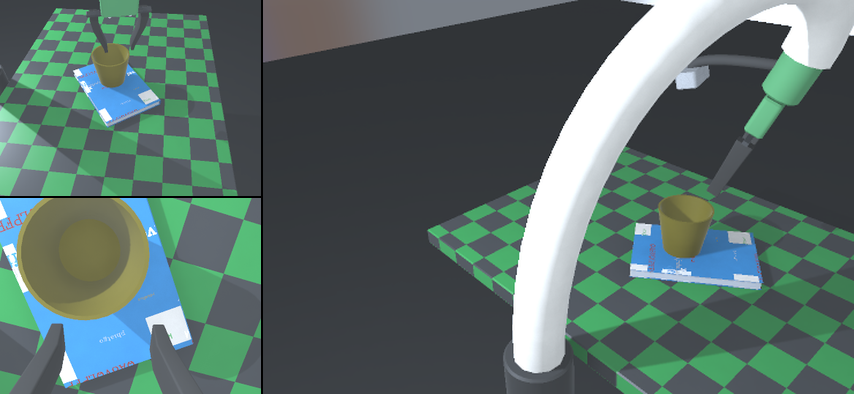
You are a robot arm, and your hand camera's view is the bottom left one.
quick q: the cup near column 82, row 253 farther from cam than the spot at pixel column 234, row 373?
No
What distance separates the book near column 122, row 327 from the camera?
28.1 cm
Tell me the distance from the viewpoint to the spot at pixel column 133, row 216.
18.8 cm
Measure the book near column 122, row 327 to the cup near column 82, row 253, straight line.
8.0 cm
Compute the depth difference, the spot at pixel column 201, row 371 minus the spot at pixel column 69, row 244.
5.5 cm
Give me the direct distance from the spot at pixel column 253, row 278 to the spot at pixel column 201, row 371.
10.8 cm
